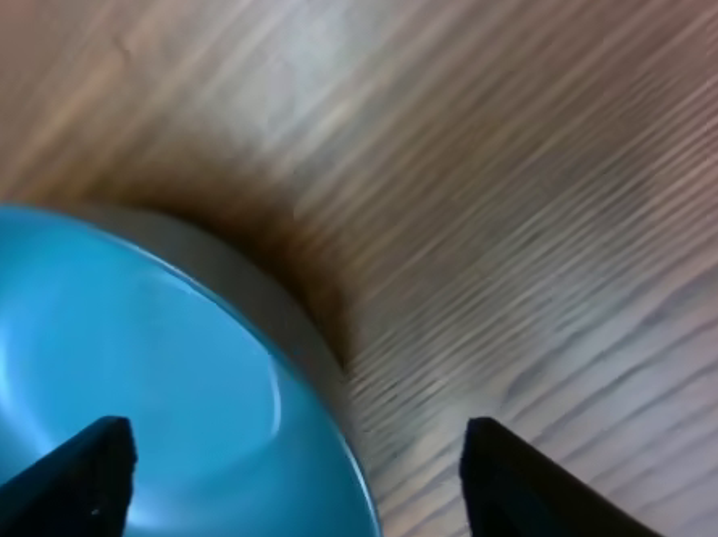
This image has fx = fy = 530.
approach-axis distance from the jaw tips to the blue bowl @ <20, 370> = 8.3 centimetres
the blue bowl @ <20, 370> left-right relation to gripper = left
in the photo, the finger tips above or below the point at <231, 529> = above
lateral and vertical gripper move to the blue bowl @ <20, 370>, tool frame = 9.9 centimetres to the left and 4.6 centimetres down
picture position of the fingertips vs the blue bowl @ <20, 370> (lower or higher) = lower
